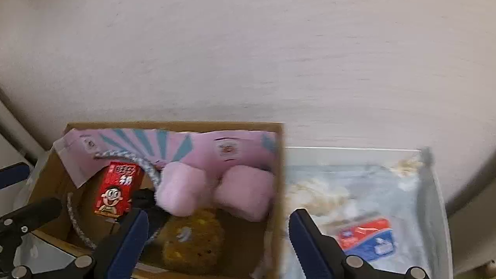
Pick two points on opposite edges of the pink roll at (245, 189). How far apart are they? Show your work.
Real span: about 5.7 cm
Opposite edges: (235, 215), (254, 167)
Span in the image = sqrt((254 - 235)^2 + (215 - 167)^2) = 52 px
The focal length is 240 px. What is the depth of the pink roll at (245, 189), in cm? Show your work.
Distance = focal length * real span / span in the image = 240 * 5.7 / 52 = 26.3 cm
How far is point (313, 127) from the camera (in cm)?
25.6
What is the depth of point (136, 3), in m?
0.18
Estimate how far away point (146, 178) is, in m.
0.34
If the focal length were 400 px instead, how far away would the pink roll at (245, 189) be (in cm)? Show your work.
Distance = focal length * real span / span in the image = 400 * 5.7 / 52 = 43.8 cm
